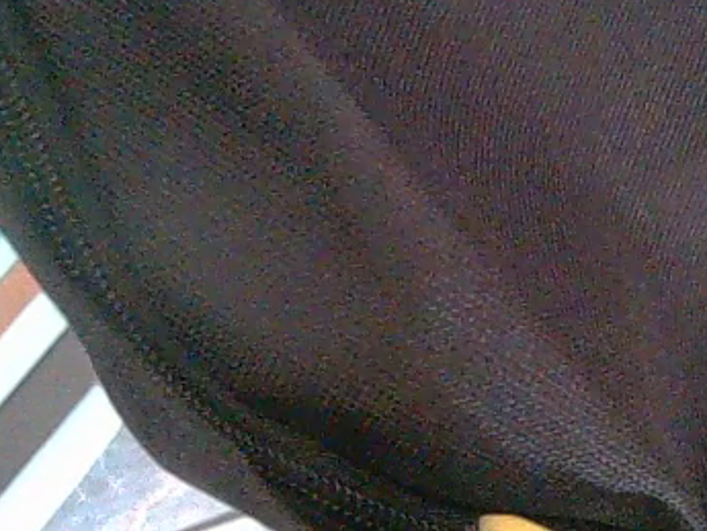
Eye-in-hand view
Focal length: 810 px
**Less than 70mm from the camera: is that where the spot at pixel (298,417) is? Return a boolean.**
false

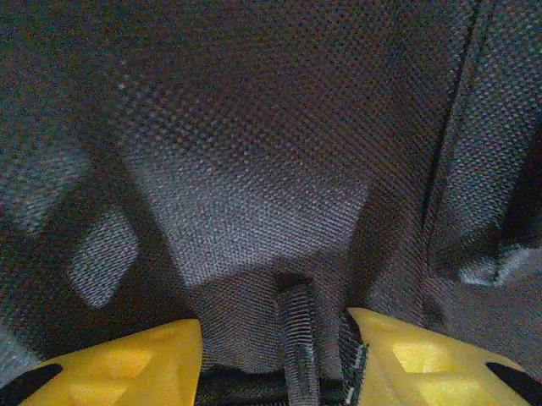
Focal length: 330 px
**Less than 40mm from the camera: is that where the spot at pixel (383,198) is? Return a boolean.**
false

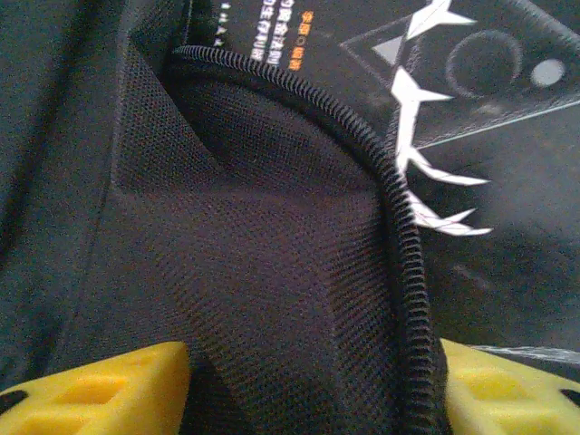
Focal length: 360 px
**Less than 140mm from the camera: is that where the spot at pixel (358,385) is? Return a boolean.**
true

